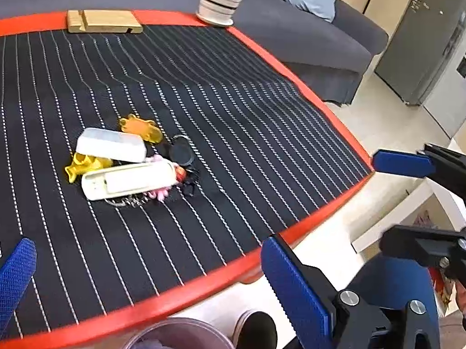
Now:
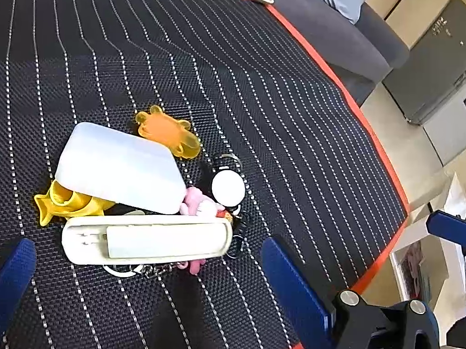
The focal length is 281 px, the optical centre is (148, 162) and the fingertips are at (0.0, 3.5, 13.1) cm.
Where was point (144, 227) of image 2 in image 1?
[125, 171]
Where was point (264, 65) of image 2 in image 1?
[219, 78]
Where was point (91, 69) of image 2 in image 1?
[90, 99]
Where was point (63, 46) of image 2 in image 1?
[70, 86]
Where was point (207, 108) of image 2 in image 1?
[168, 112]
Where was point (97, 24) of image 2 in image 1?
[90, 69]
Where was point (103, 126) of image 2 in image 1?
[100, 128]
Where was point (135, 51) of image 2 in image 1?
[117, 84]
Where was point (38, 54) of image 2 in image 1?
[56, 94]
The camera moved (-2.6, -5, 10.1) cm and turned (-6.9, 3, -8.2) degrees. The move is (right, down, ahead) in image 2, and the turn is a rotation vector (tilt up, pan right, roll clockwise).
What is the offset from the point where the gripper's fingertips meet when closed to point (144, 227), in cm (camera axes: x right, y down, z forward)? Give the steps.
Same point in image 1: (125, 171)
Lens distortion: small
Corrected for the turn = (125, 171) rotated by (6.9, -3, 8.2) degrees = (111, 133)
Disparity in y = 133 - 227 = -94 px
Pixels from centre = 133 - 162 = -29 px
Depth = (focal length * move down - pixels from centre * move ahead) / disparity = (281 * (-5) - (-29) * 10.1) / (-94) = (-1405 - (-292.9)) / (-94) = -1112.1 / (-94) = 11.8 cm
Right of the camera = (x - centre x) * depth / focal length = (144 - 148) * 11.8 / 281 = -0.2 cm
Down from the camera = (y - centre y) * depth / focal length = (227 - 162) * 11.8 / 281 = 2.7 cm
Offset = (right, down, depth) - fingertips = (-0.2, 2.7, 11.8) - (0.0, 3.5, 13.1) = (-0.2, -0.8, -1.3) cm
Is that point where the fingertips would close? yes
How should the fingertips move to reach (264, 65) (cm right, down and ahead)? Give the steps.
Same point in image 1: (219, 78)
Lens distortion: too large to triangulate
Depth ≈ 28.1 cm
Right of the camera ≈ 13.0 cm
Down from the camera ≈ -10.9 cm
Offset = (right, down, depth) - fingertips = (13.0, -10.9, 28.1) - (0.0, 3.5, 13.1) = (13.0, -14.4, 15.0) cm
Is that point where the fingertips would close? no
